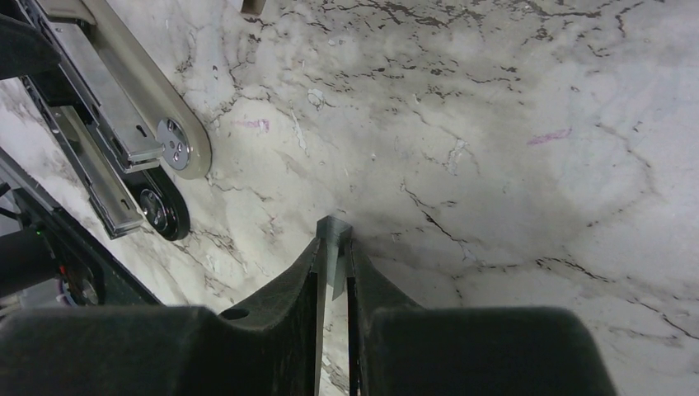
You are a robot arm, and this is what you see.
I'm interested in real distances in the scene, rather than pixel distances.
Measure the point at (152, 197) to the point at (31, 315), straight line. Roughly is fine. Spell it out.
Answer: eight inches
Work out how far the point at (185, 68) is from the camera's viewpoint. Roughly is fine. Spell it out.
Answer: seven inches
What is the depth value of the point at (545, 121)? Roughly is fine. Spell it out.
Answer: four inches
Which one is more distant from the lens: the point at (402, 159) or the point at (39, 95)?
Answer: the point at (39, 95)
